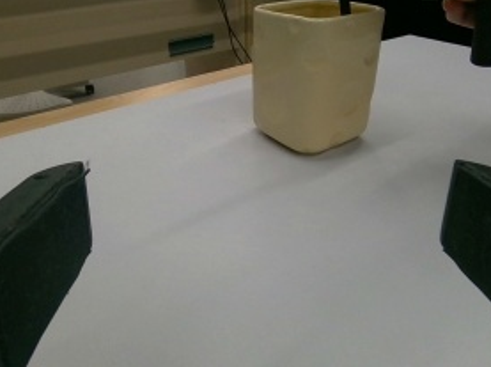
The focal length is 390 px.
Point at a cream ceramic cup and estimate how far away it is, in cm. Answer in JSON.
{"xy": [316, 52], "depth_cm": 27.1}
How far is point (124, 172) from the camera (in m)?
0.31
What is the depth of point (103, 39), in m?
1.41
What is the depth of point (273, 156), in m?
0.32
